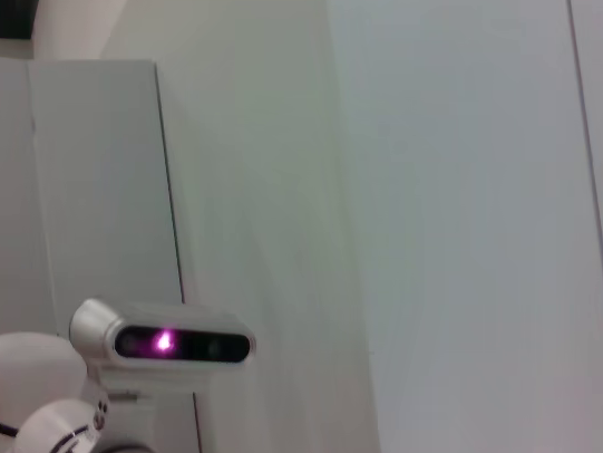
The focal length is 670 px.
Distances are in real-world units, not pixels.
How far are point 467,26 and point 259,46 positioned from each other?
0.75m

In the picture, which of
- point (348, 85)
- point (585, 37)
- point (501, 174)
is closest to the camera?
point (585, 37)

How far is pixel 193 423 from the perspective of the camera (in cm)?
180.9

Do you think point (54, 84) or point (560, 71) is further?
point (54, 84)

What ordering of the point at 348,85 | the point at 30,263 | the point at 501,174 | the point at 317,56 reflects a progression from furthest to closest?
1. the point at 30,263
2. the point at 317,56
3. the point at 348,85
4. the point at 501,174

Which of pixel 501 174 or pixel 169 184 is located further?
pixel 169 184

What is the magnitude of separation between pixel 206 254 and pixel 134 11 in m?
0.86

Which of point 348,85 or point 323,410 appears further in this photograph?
point 323,410

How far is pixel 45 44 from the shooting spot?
356.9cm

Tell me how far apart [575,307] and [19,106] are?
1.58 metres

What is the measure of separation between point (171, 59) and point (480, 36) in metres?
1.30

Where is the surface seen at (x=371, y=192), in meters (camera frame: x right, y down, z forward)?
(0.083, -0.040, 0.794)

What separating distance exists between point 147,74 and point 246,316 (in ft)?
2.63

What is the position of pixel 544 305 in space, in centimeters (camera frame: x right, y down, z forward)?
(20.9, 6.8, 58.1)

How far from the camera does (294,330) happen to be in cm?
127.5

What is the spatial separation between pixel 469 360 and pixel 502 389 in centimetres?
4.7

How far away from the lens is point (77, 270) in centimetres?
176.2

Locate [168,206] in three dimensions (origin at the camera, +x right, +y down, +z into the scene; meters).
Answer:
(-0.364, -0.054, 1.858)

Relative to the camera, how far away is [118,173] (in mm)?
1820

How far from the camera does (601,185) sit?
517 mm

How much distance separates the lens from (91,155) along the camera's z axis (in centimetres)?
180.2

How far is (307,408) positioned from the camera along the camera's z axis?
1.25 m

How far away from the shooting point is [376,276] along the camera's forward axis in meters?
0.81
